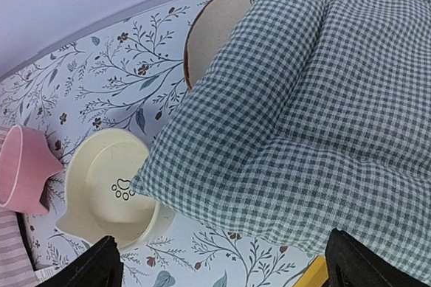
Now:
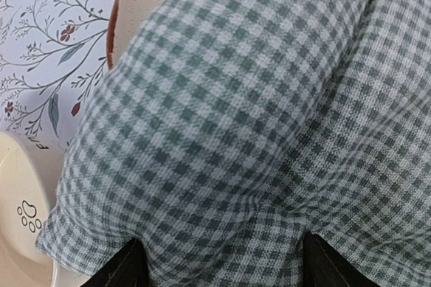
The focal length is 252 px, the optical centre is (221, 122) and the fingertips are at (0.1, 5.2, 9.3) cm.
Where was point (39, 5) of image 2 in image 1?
[112, 51]
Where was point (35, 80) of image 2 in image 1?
[121, 101]
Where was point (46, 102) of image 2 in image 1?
[133, 114]
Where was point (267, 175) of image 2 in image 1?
[275, 114]
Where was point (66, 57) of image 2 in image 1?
[146, 85]
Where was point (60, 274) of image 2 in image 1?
[157, 215]
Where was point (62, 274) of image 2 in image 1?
[159, 215]
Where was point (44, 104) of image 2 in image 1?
[131, 115]
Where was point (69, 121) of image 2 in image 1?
[153, 123]
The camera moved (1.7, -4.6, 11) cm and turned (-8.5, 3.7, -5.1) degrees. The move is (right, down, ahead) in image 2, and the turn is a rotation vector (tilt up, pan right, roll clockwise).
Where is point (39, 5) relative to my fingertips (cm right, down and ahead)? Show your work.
Match in image 1: (112, 51)
Lens distortion: too large to triangulate
Estimated depth: about 18.5 cm
Right of the camera: about -18.0 cm
Down from the camera: about -11.6 cm
Offset = (right, down, depth) - fingertips = (-18.0, -11.6, 18.5) - (0.1, 5.2, 9.3) = (-18.1, -16.8, 9.2) cm
Between the fingers? no
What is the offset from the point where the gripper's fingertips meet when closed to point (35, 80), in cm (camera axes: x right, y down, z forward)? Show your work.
Match in image 1: (121, 101)
Lens distortion: too large to triangulate
Estimated depth: about 16.8 cm
Right of the camera: about -15.4 cm
Down from the camera: about -3.5 cm
Offset = (right, down, depth) - fingertips = (-15.4, -3.5, 16.8) - (0.1, 5.2, 9.3) = (-15.5, -8.7, 7.5) cm
Between the fingers? no
